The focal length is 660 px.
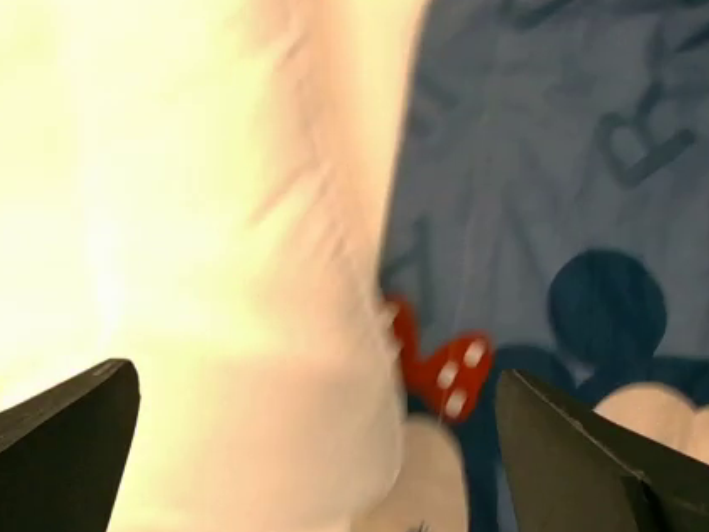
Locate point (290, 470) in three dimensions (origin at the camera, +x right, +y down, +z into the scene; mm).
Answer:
(-28, 91, 287)

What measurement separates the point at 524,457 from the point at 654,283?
28.7 cm

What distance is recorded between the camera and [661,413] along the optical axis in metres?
0.371

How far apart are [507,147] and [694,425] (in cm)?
18.9

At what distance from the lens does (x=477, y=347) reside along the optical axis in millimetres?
365

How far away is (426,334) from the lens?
0.363 metres

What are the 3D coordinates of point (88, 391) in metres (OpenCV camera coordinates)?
(-0.050, 0.024, 0.123)

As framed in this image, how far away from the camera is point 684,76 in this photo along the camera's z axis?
0.383 metres

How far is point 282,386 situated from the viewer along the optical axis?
28.7 cm

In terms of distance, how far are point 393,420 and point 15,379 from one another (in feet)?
0.644

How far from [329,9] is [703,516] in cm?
34.4

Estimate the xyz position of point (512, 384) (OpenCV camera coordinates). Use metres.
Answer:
(0.033, 0.025, 0.137)

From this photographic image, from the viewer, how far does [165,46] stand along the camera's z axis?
30.7cm

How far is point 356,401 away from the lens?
295mm

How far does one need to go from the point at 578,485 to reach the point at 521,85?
0.312m

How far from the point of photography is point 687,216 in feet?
1.250

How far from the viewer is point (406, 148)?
0.366 m

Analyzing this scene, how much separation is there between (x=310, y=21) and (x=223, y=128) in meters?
0.095
